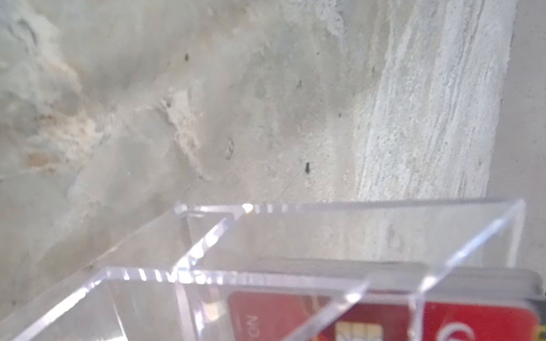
- the depth at pixel x=249, y=35? A rough figure will do.
- Approx. 12 centimeters
- distance pixel x=41, y=10 and pixel x=87, y=206
A rough figure will do.
- Approx. 3 centimeters
- So how far is pixel x=496, y=330 from pixel x=26, y=194? A rough figure will do.
- Approx. 9 centimeters
- I'd like to know the distance between pixel x=520, y=122 and pixel x=249, y=35. A rough figure will do.
- Approx. 47 centimeters
